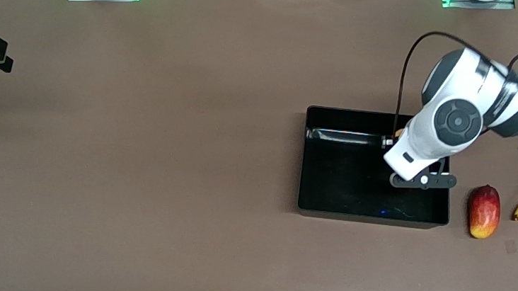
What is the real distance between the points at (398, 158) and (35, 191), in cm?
83.8
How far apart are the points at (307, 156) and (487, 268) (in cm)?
47.7
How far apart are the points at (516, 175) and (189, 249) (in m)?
0.789
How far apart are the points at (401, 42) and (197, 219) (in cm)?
69.3
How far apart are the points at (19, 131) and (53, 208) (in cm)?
22.4
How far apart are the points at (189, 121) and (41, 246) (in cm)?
44.0
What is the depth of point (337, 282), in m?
1.021
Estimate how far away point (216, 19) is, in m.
1.240
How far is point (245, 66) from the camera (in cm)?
119.3
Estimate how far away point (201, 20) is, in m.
1.241
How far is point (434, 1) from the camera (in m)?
1.255
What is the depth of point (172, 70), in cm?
118.7
